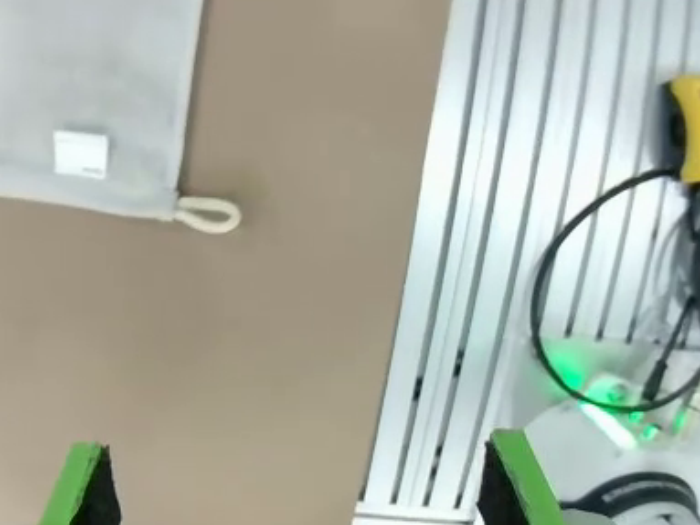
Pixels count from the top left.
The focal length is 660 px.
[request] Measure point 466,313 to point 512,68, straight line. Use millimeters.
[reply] Close to 195mm.
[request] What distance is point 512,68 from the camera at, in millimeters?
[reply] Maybe 481mm.
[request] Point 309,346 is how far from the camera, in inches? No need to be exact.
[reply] About 15in from the camera.
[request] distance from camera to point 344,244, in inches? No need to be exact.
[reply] It's 15in away.
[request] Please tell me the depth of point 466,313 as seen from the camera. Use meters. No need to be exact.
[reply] About 0.52m from the camera.
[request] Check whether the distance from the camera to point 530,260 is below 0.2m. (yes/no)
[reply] No
